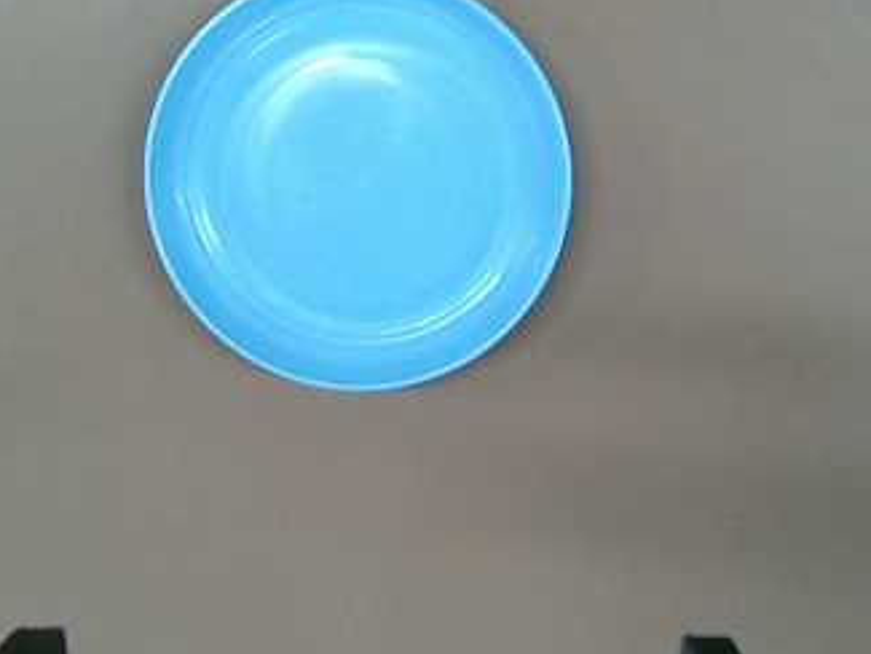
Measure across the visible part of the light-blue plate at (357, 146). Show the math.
True size ~ 19.9 cm
Edges: (146, 178), (569, 178)
Size in pixels = 569 - 146 = 423 px
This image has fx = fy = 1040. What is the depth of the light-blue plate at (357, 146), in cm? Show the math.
Depth = focal length * true size / size in pixels = 1040 * 19.9 / 423 = 48.9 cm
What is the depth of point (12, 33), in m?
0.494
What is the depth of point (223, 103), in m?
0.489
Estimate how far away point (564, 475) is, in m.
0.532
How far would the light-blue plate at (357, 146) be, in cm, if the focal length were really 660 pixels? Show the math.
Depth = focal length * true size / size in pixels = 660 * 19.9 / 423 = 31.0 cm
